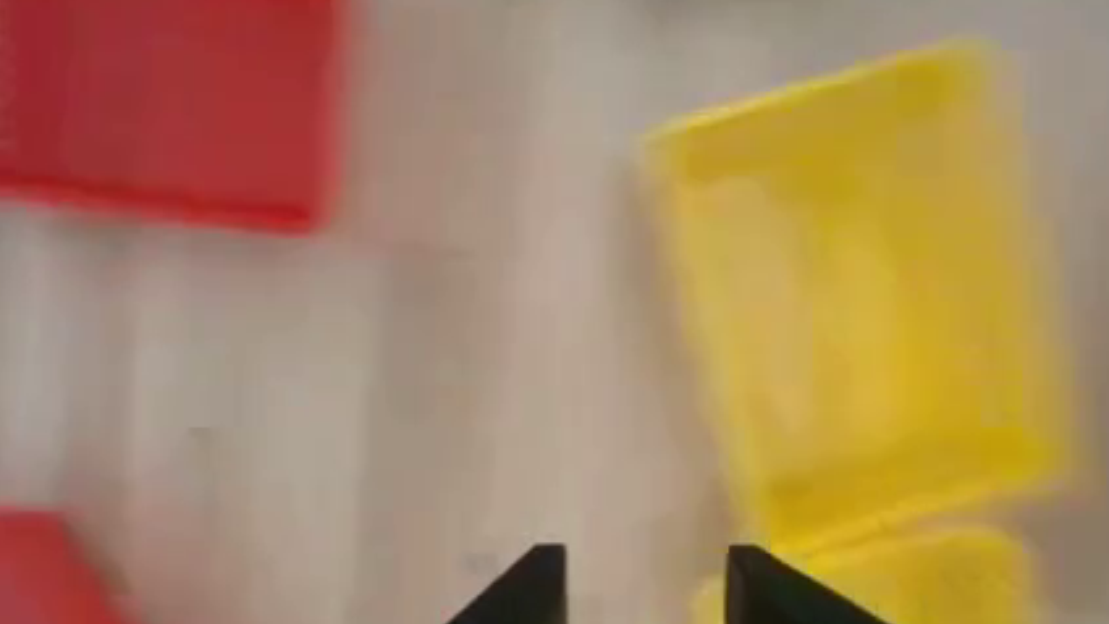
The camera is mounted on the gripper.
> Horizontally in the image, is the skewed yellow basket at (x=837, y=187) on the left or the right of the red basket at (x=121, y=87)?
Right.
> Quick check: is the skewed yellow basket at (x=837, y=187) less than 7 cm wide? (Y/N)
N.
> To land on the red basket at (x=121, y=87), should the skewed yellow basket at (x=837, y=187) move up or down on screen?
Up.
